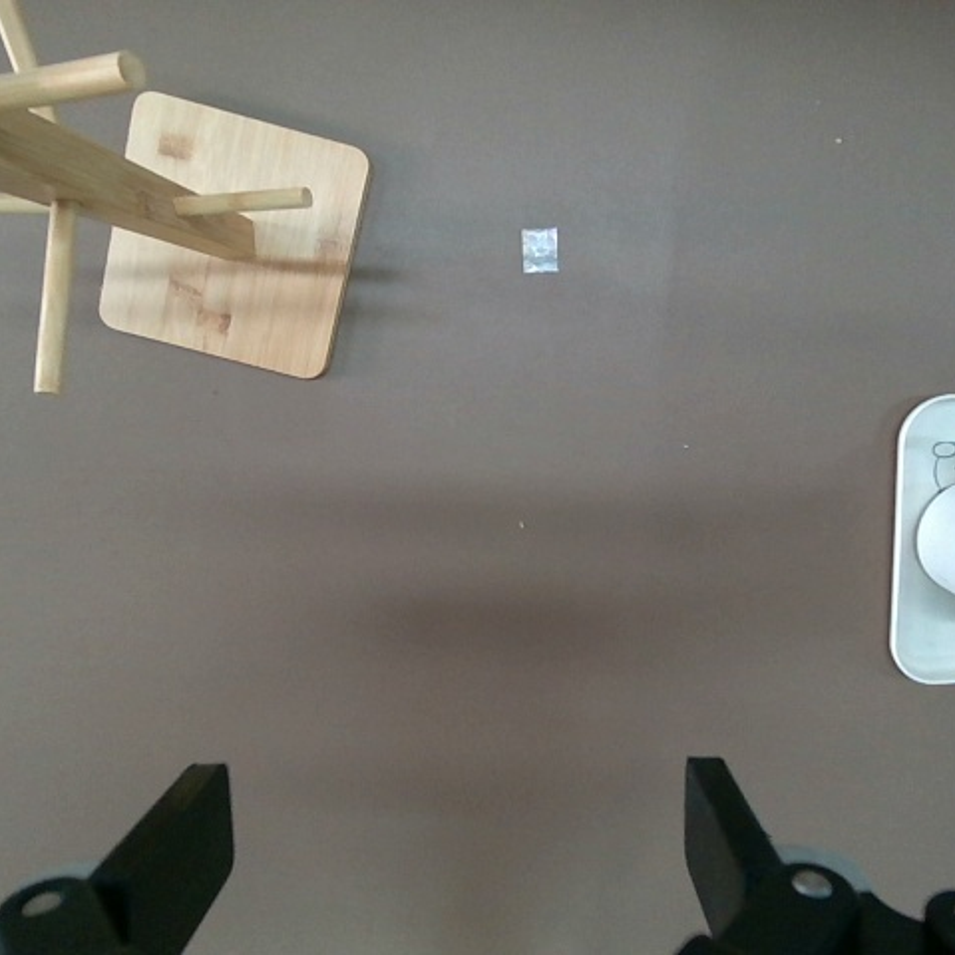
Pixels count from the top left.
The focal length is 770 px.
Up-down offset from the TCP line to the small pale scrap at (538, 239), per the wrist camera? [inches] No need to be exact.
up 8
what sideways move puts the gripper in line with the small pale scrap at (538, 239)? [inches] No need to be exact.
right 1
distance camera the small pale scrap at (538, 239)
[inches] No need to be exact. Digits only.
21
